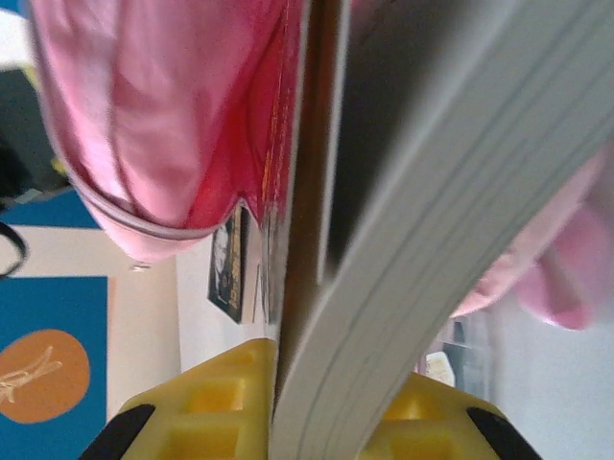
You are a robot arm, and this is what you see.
So how far away from us is pixel (177, 439) in this picture?
A) 10.7 cm
B) 6.1 cm
=> B)
Depth reading at the pink bag near (163, 115)?
A) 9.7 cm
B) 5.0 cm
C) 2.5 cm
D) 18.9 cm
=> D)
What's the distance to pixel (202, 216) from the camera position?
A) 25.5 cm
B) 47.8 cm
=> A)
